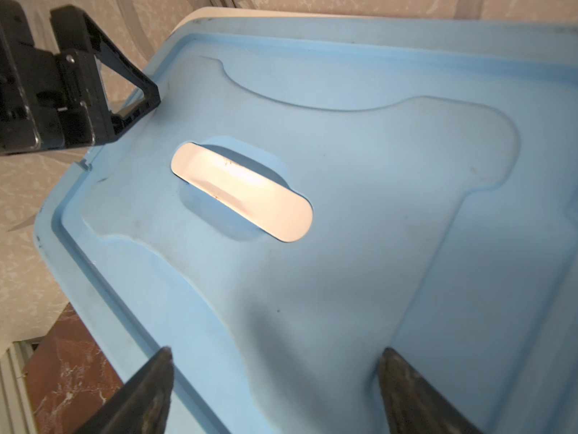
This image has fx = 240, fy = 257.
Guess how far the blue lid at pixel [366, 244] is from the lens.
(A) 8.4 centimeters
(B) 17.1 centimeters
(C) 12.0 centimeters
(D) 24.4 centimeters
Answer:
C
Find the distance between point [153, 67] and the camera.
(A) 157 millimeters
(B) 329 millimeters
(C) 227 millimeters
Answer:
C
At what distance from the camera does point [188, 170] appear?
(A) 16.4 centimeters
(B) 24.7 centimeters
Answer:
A
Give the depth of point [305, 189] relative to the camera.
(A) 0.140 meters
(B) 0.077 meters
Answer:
A
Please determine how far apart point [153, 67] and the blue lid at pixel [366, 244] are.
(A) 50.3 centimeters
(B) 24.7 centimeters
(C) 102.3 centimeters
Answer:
B
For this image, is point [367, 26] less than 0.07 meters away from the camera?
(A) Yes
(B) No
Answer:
B
